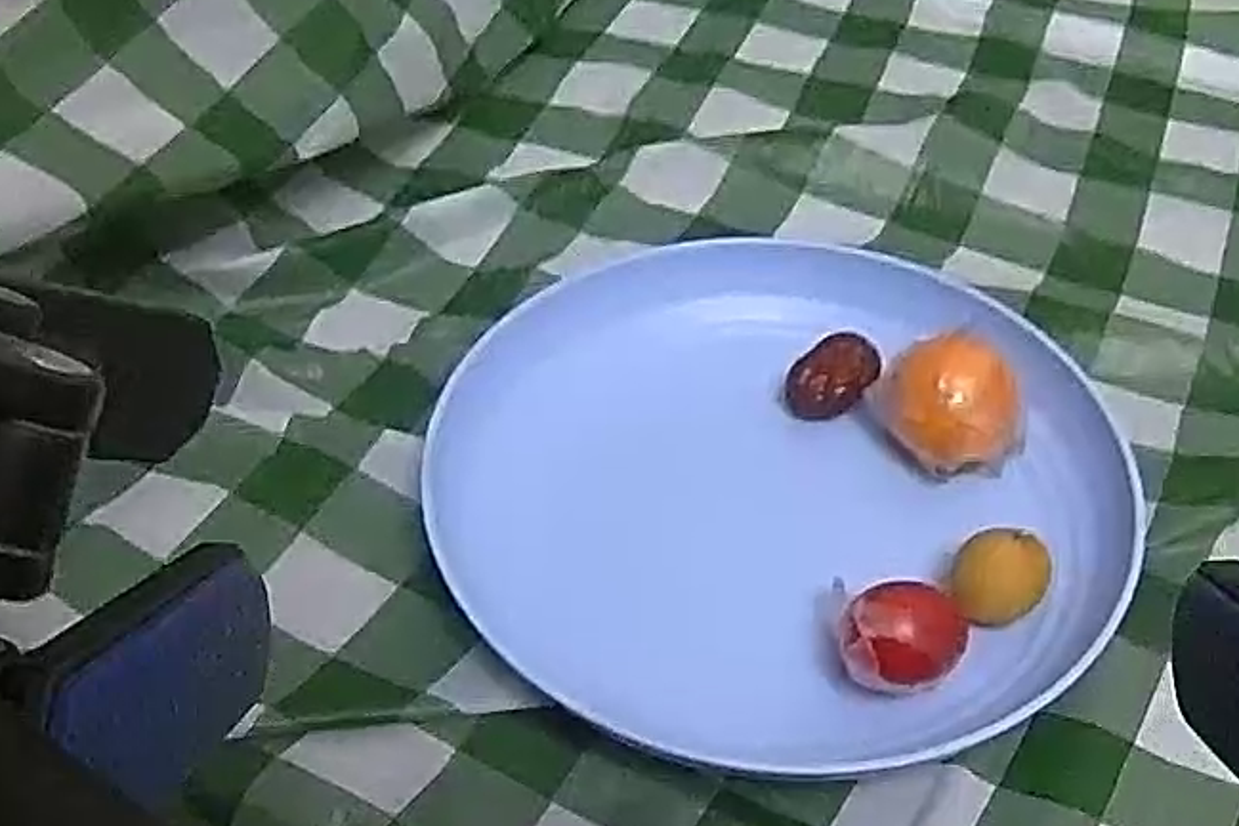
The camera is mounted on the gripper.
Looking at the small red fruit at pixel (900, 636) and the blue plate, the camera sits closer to the small red fruit.
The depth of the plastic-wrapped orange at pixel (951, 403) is 403 mm.
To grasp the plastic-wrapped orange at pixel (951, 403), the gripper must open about 39 mm.
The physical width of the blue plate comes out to 197 mm.
